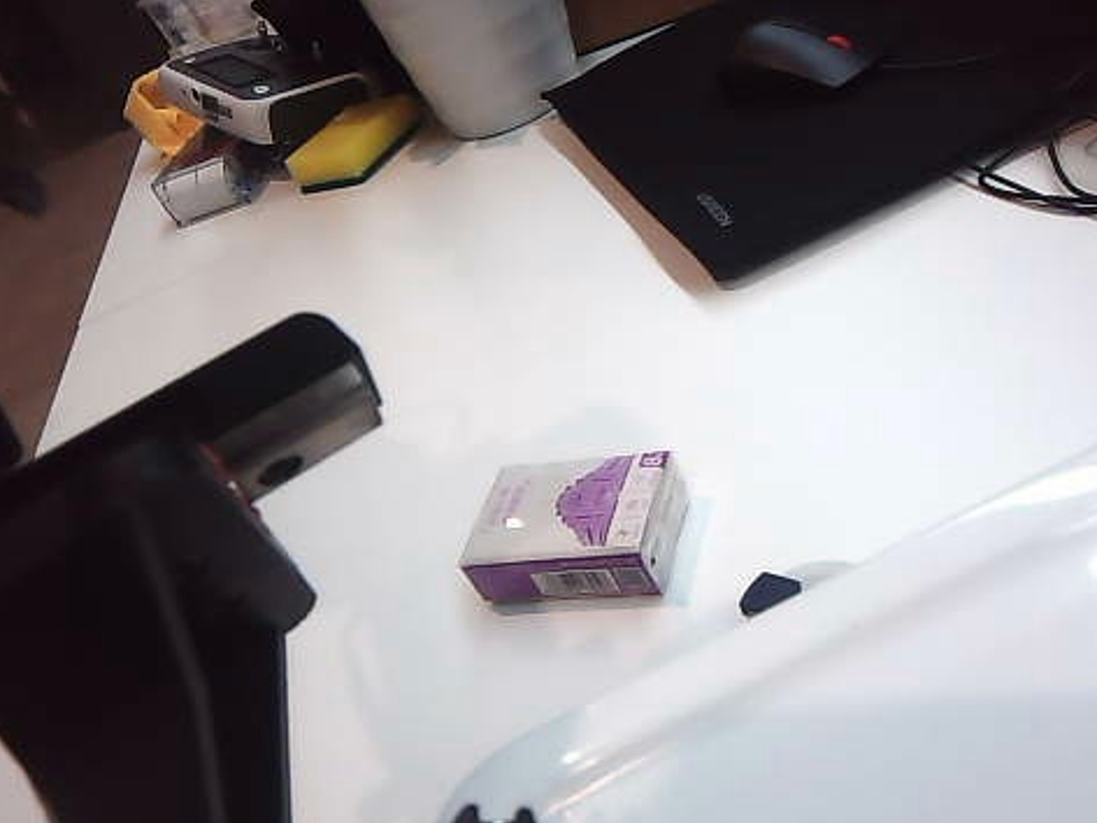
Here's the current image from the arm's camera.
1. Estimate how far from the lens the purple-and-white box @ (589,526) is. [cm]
38.6
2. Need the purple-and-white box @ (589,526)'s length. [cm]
8.0
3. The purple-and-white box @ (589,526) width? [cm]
5.4
